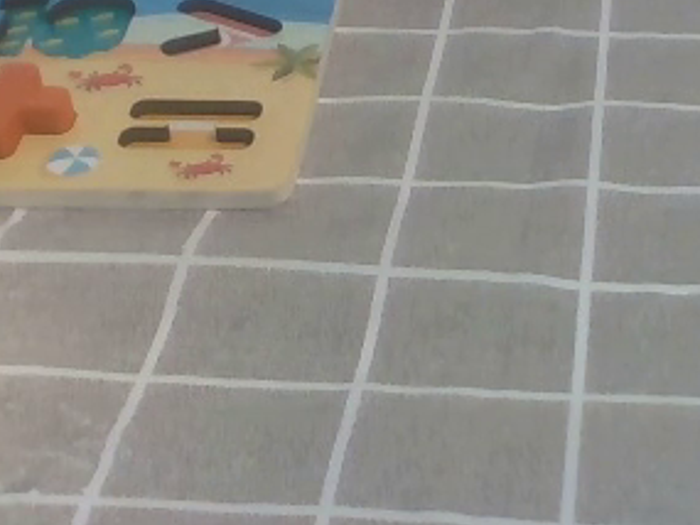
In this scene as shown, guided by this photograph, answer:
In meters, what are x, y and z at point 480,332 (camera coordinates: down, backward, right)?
(0.016, -0.346, 0.030)

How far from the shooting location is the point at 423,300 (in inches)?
14.10

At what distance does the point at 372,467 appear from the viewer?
1.034 ft

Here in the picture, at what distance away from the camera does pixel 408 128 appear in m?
0.419

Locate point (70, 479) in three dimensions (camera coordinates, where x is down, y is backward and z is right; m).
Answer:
(0.047, -0.325, -0.060)

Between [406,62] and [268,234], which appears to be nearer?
[268,234]

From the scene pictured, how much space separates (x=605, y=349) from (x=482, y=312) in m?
0.032

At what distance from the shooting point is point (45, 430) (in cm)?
33.9

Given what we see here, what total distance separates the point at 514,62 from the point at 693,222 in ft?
0.307

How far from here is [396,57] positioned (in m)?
0.450

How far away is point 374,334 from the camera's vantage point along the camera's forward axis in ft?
1.146

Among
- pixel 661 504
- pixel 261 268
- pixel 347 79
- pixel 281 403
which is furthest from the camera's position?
pixel 347 79

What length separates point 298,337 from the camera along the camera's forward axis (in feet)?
1.157

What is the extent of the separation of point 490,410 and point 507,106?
0.126 metres

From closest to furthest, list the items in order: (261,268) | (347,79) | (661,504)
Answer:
(661,504)
(261,268)
(347,79)

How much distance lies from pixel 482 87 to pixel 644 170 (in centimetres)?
6.3

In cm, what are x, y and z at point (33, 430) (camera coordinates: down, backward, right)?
(3.8, -33.9, -7.0)

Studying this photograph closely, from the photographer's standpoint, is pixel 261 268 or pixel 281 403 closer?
pixel 281 403

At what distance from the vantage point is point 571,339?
0.341 metres

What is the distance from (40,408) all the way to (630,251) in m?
0.146

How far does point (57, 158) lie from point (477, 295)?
12.9 cm

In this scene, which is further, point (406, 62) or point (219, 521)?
point (406, 62)

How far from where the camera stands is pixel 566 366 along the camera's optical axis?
0.334m
